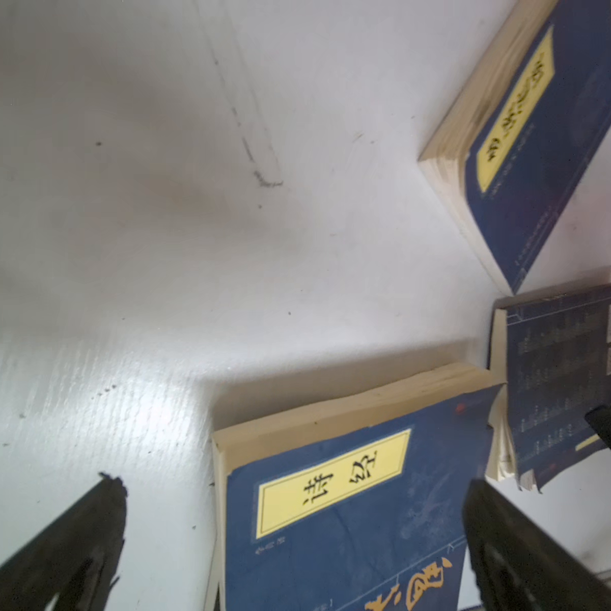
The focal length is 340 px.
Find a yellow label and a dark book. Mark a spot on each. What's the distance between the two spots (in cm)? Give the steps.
Yellow label: at (308, 491), depth ≈ 16.7 cm
Dark book: at (518, 136), depth ≈ 21.2 cm
Offset across the image ≈ 22.6 cm
Depth offset = 21.2 - 16.7 = 4.5 cm
Total distance = sqrt(offset across the image^2 + depth offset^2) = sqrt(22.6^2 + 4.5^2) = 23.0 cm
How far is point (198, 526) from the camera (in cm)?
17.5
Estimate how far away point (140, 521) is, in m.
0.16
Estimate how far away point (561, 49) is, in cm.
21.4
